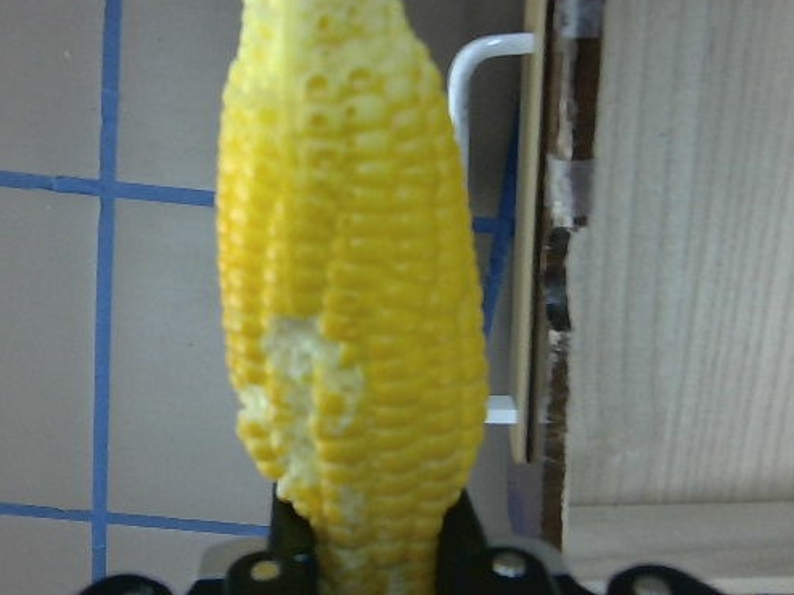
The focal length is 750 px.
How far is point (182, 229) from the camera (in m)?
0.465
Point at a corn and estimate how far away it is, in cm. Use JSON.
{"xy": [351, 283], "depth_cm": 11.3}
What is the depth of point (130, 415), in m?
0.504
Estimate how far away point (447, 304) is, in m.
0.120
